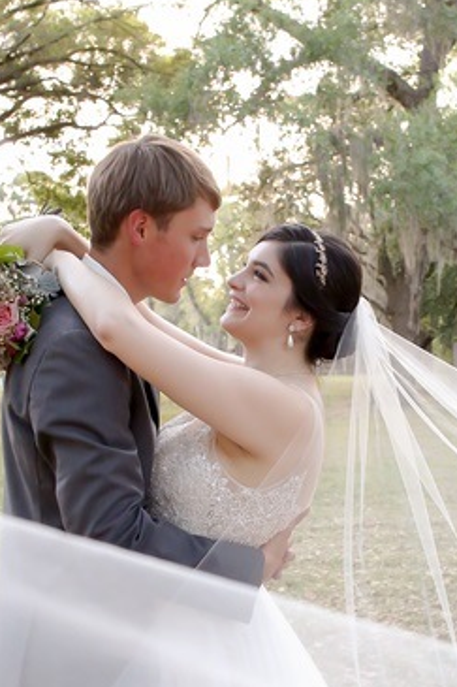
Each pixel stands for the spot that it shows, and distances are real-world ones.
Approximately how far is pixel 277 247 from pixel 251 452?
439 millimetres

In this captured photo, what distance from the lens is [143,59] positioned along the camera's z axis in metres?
28.2

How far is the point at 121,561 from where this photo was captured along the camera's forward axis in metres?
2.23

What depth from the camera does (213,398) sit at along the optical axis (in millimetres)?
2271

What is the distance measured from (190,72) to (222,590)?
20.0 metres

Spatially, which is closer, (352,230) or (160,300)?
(160,300)

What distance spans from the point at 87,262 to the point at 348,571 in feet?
3.34

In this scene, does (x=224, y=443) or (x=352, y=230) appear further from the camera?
(x=352, y=230)

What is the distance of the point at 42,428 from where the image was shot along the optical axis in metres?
2.18

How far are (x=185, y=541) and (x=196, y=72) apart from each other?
19960 millimetres

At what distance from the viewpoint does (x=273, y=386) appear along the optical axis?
7.72 feet

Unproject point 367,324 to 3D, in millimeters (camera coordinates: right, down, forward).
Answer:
(297, -38, 2740)

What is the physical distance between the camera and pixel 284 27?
21797 mm

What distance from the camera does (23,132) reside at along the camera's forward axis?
95.5 ft

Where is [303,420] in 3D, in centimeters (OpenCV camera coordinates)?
(14, 14, 238)

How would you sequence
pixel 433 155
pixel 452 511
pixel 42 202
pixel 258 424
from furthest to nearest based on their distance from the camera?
pixel 42 202 > pixel 433 155 > pixel 452 511 > pixel 258 424

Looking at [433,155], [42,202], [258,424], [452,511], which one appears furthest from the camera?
[42,202]

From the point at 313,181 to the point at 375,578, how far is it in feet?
61.6

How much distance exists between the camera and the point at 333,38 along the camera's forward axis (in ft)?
70.0

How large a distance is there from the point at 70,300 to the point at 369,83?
66.5 feet

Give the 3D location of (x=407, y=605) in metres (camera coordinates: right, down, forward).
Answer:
(0.41, 0.60, 2.88)

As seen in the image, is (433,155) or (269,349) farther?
(433,155)

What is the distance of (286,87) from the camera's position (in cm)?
2179
